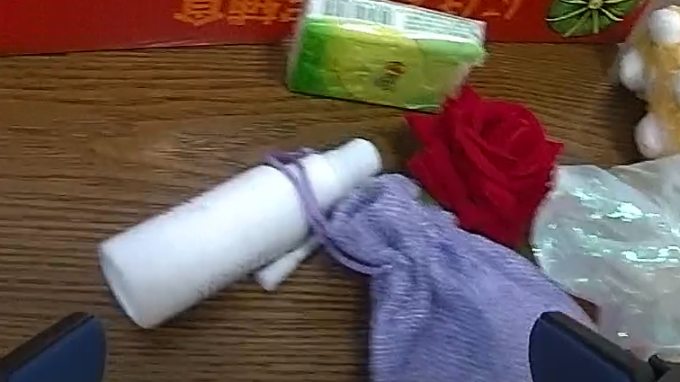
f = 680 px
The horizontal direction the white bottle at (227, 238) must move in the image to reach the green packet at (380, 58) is right.
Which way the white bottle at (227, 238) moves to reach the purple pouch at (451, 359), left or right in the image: right.
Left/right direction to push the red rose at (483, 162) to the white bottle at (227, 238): left.
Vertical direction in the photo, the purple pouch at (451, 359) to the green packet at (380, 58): up.
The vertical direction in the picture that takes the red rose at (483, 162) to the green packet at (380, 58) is up.
